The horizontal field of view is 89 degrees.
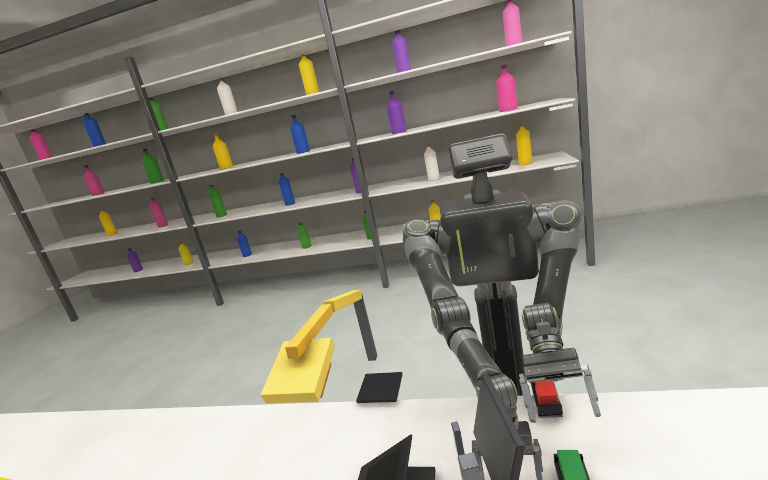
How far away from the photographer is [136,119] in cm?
458.8

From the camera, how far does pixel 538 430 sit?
997 millimetres

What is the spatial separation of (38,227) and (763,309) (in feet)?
27.234

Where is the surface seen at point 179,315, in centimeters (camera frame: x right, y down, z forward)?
(-235.1, 86.8, 451.6)

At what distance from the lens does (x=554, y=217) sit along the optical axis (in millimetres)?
1199

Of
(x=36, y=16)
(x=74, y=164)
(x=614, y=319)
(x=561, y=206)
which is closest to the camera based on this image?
(x=561, y=206)

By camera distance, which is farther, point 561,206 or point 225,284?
point 225,284

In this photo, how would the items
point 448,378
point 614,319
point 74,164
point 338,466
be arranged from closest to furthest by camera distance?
point 338,466
point 448,378
point 614,319
point 74,164

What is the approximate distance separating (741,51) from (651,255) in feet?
7.619

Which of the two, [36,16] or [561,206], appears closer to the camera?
[561,206]

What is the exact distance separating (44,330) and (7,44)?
3.332 metres

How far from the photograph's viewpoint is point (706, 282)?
9.692 feet

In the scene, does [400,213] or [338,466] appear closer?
[338,466]

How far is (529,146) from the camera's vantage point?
11.554ft

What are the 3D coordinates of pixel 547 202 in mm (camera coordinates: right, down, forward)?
(1680, -385, 4035)

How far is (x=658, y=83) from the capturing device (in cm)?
409.8

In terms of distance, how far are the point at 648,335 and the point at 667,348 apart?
0.503 ft

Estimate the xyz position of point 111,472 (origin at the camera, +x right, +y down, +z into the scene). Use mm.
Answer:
(-812, 693, 1170)

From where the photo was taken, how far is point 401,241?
3.860 m

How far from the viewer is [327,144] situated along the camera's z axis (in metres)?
4.262

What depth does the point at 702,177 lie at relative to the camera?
4315mm

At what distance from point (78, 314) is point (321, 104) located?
439.2cm

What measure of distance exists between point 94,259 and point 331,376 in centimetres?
452.0
